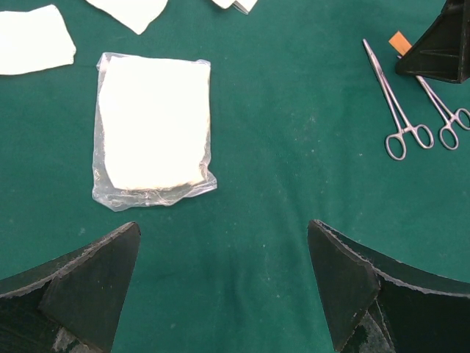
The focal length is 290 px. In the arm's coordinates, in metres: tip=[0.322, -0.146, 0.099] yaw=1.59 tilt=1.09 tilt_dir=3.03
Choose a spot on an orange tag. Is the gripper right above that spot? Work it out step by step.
Orange tag: pixel (399, 42)
Going straight down, the gripper lands at: (201, 233)
Error right in the picture ≈ 0.225 m
Error up in the picture ≈ 0.225 m
Picture right, in the arm's axes = (cos(yaw), sin(yaw)) = (cos(1.59), sin(1.59)) = (-0.019, 1.000)
Picture up, in the arm's axes = (-sin(yaw), cos(yaw)) = (-1.000, -0.019)
Move = error right × picture right + error up × picture up = 0.225 × (-0.019, 1.000) + 0.225 × (-1.000, -0.019) = (-0.229, 0.221) m
New position = tip + move = (0.322, -0.146) + (-0.229, 0.221) = (0.093, 0.075) m
Distance to move = √((-0.229)² + 0.221²) = 0.318 m
Lined up (within 0.02 m)? 0.318 ≥ 0.02, so no
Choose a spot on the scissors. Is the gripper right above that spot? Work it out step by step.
Scissors: pixel (391, 98)
Going straight down, the gripper lands at: (201, 233)
Error right in the picture ≈ 0.205 m
Error up in the picture ≈ 0.149 m
Picture right, in the arm's axes = (cos(yaw), sin(yaw)) = (cos(1.59), sin(1.59)) = (-0.019, 1.000)
Picture up, in the arm's axes = (-sin(yaw), cos(yaw)) = (-1.000, -0.019)
Move = error right × picture right + error up × picture up = 0.205 × (-0.019, 1.000) + 0.149 × (-1.000, -0.019) = (-0.153, 0.202) m
New position = tip + move = (0.322, -0.146) + (-0.153, 0.202) = (0.169, 0.056) m
Distance to move = √((-0.153)² + 0.202²) = 0.253 m
Lined up (within 0.02 m)? 0.253 ≥ 0.02, so no
